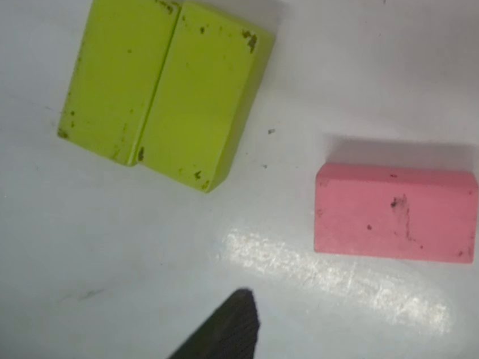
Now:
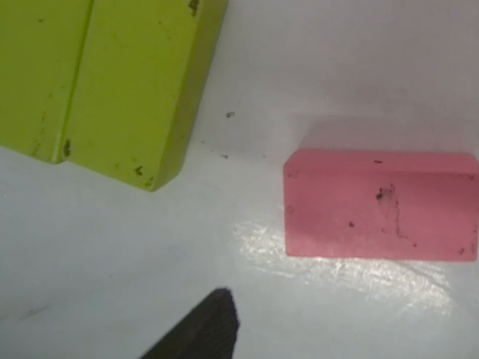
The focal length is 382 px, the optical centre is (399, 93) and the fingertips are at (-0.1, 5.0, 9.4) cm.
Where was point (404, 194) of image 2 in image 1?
[414, 204]
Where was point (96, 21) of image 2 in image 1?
[173, 53]
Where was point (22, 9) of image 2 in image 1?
[116, 42]
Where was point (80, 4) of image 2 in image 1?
[161, 40]
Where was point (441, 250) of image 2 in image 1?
[443, 252]
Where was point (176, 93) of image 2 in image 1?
[232, 113]
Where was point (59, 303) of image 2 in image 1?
[115, 286]
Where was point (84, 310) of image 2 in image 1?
[135, 294]
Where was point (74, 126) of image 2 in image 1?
[148, 136]
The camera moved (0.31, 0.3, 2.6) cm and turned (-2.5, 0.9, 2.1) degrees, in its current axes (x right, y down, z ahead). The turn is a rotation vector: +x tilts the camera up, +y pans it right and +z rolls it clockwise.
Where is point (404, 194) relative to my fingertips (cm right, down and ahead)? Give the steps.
Match in image 1: (414, 204)
Lens distortion: small
With the camera's turn undone = (414, 204) rotated by (2.5, -0.9, -2.1) degrees = (412, 186)
Disparity in x = 412 - 404 = 8 px, too small to triangulate
Depth by eye ≈ 11.5 cm
Right of the camera = (x - centre x) * depth / focal length = (404 - 399) * 11.5 / 382 = 0.2 cm
Down from the camera = (y - centre y) * depth / focal length = (194 - 93) * 11.5 / 382 = 3.0 cm
Offset = (right, down, depth) - fingertips = (0.2, 3.0, 11.5) - (-0.1, 5.0, 9.4) = (0.3, -2.0, 2.1) cm
Is that point where the fingertips would close? no
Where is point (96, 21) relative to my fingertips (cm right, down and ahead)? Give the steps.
Match in image 1: (173, 53)
Lens distortion: small
With the camera's turn undone = (173, 53) rotated by (2.5, -0.9, -2.1) degrees = (162, 44)
Disparity in x = 162 - 96 = 66 px
Pixels from centre = 162 - 399 = -237 px
Depth = (focal length * move right - pixels from centre * move ahead) / disparity = (382 * 0.31 - (-237) * 2.6) / 66 = (118.42 - (-616.2)) / 66 = 734.62 / 66 = 11.1 cm
Right of the camera = (x - centre x) * depth / focal length = (96 - 399) * 11.1 / 382 = -8.8 cm
Down from the camera = (y - centre y) * depth / focal length = (21 - 93) * 11.1 / 382 = -2.1 cm
Offset = (right, down, depth) - fingertips = (-8.8, -2.1, 11.1) - (-0.1, 5.0, 9.4) = (-8.7, -7.1, 1.7) cm
Is that point where the fingertips would close? no
